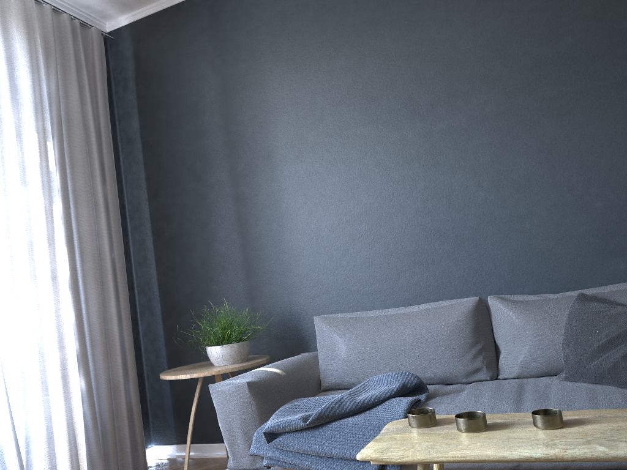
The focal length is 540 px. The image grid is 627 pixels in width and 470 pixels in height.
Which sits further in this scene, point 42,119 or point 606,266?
point 42,119

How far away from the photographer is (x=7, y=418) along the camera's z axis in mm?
2461

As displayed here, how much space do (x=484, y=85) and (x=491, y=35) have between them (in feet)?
0.85

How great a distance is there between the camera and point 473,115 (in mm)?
2829

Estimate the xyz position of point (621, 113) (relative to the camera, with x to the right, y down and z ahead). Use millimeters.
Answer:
(1454, -614, 2561)

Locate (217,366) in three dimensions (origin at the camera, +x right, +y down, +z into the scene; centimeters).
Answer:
(-51, 65, 286)

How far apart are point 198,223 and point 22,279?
43.9 inches

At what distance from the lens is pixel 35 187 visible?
111 inches

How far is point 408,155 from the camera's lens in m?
2.96

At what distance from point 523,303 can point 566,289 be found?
38cm

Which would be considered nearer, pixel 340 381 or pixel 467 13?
pixel 340 381

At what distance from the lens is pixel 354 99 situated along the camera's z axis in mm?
3091

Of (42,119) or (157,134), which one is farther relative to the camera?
(157,134)

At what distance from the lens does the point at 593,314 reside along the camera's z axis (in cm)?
211

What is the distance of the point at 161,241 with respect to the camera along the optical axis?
3600 mm

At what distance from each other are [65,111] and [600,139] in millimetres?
2878

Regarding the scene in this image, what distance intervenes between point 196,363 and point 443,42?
2267 mm

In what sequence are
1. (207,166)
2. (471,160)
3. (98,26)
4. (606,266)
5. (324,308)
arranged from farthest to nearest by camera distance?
(98,26)
(207,166)
(324,308)
(471,160)
(606,266)

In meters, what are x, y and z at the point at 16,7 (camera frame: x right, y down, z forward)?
(-1.62, -1.29, 2.96)

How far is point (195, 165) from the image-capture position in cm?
351

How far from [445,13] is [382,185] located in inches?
38.2

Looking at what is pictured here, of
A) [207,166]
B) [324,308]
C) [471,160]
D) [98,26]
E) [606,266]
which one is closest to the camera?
[606,266]

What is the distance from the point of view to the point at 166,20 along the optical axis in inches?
143
